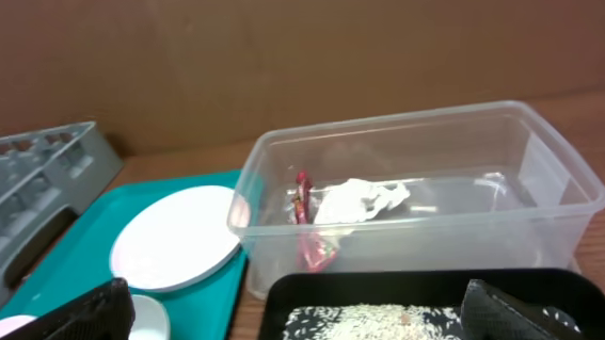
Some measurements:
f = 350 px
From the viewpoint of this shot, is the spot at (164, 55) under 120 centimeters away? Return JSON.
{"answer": true}
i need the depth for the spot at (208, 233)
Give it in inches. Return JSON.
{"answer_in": 18.2}
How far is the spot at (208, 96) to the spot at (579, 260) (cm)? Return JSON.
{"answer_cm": 58.3}
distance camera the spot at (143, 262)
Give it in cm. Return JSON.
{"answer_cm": 43.5}
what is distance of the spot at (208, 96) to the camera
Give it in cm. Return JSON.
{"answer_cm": 64.2}
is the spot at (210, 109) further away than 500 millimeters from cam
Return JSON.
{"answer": true}
